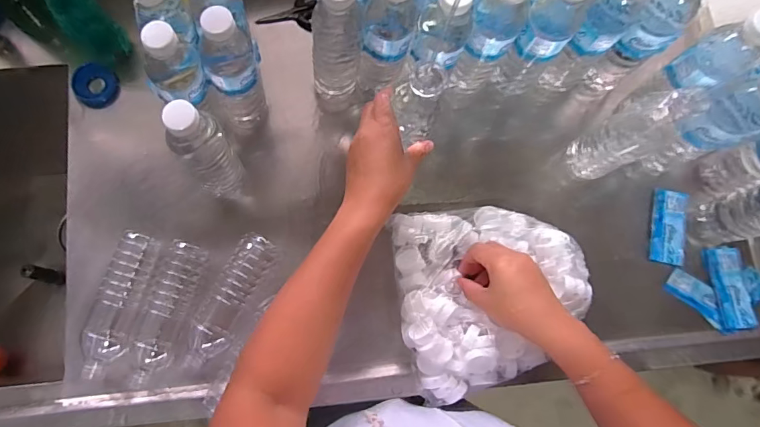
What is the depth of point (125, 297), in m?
0.47
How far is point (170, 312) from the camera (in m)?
0.47
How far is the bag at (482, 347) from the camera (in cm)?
49.0
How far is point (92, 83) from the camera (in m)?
0.56
